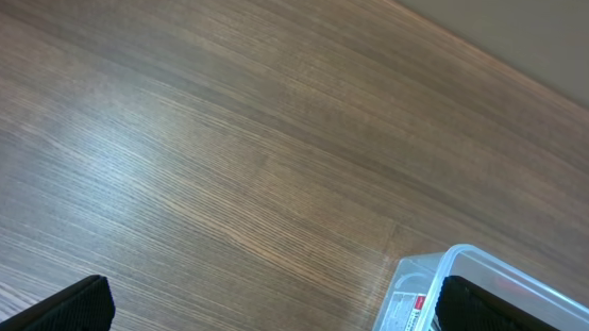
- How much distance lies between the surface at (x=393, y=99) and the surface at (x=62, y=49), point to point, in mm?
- Roughly 381 mm.
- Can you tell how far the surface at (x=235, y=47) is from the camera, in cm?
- 40.2 cm from the camera.
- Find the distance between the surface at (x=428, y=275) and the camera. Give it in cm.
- Close to 30.1 cm.
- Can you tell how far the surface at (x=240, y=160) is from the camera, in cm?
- The camera is 36.9 cm from the surface at (x=240, y=160).
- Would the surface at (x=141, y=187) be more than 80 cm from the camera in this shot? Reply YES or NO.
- NO
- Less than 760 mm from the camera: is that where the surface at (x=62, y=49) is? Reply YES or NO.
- YES
